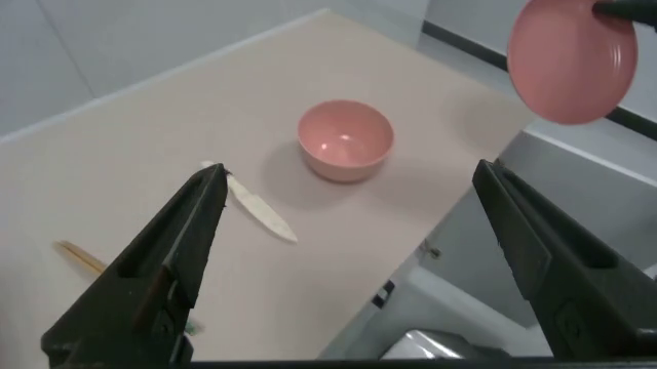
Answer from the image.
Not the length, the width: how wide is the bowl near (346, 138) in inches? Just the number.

5.5

